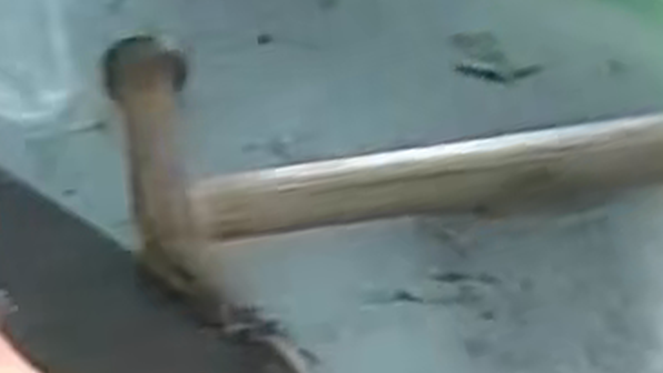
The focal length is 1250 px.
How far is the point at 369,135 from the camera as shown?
0.436 m

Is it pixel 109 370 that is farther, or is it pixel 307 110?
pixel 307 110

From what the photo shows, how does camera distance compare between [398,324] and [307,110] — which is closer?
[398,324]

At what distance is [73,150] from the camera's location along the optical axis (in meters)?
0.418

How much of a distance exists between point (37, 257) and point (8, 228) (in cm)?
1.5

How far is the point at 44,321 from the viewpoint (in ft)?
1.243

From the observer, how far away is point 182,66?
420mm

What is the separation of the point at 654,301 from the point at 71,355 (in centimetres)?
18.5

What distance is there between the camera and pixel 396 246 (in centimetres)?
41.2

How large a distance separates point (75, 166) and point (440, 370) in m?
0.138

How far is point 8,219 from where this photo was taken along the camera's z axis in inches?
15.72

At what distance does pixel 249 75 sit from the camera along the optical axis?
444 mm

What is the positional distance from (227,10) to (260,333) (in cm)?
14.9

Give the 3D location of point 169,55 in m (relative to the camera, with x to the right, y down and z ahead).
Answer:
(-0.054, -0.044, 0.418)

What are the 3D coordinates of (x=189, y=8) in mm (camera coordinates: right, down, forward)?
(-53, -66, 461)

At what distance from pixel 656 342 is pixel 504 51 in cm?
12.3

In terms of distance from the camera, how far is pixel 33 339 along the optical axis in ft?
1.223

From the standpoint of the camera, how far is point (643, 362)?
1.303 feet

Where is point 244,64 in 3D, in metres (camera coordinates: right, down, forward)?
(-0.031, -0.044, 0.446)

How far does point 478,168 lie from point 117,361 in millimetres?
128
